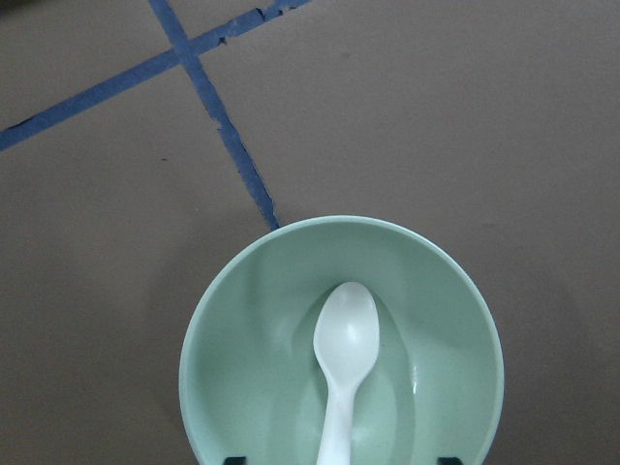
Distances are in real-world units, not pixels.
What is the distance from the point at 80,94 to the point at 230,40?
86 millimetres

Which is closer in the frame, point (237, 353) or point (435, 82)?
point (237, 353)

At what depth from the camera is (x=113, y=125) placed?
244mm

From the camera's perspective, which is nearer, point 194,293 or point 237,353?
point 237,353

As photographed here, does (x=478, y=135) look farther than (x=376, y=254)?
Yes

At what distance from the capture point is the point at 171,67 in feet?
0.814

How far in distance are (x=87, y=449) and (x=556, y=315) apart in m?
0.260

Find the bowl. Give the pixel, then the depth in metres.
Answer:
[228, 328], 0.207 metres

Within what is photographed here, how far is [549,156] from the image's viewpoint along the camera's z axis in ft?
0.839

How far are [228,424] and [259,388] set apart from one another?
0.074 ft

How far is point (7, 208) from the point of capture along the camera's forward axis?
238 millimetres

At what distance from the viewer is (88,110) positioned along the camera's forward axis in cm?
24.4

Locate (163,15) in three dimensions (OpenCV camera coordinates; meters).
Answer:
(-0.082, -0.122, 0.250)

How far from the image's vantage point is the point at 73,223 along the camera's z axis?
0.239m

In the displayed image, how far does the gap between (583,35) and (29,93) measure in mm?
315

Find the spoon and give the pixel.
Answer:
(346, 334)

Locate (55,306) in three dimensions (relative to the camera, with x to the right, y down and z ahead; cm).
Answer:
(-13.3, 3.7, 23.5)

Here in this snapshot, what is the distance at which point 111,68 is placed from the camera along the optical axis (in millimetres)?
246

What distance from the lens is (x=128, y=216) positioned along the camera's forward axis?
0.790 feet
